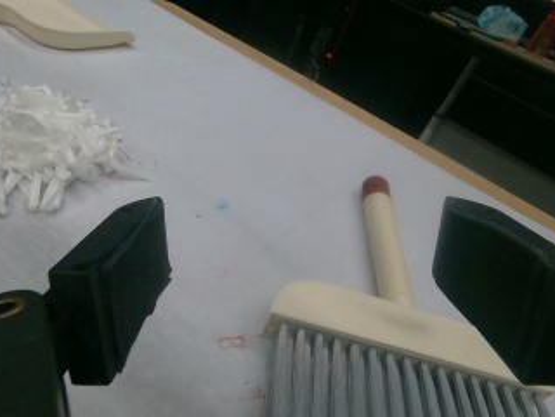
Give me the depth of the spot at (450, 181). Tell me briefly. I'd estimate 16.7 in.
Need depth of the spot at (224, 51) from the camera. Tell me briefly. About 20.5 in.
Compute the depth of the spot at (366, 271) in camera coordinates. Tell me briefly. Its depth is about 10.5 in.
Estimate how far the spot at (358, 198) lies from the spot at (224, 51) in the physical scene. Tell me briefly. Best guess: 12.4 in.
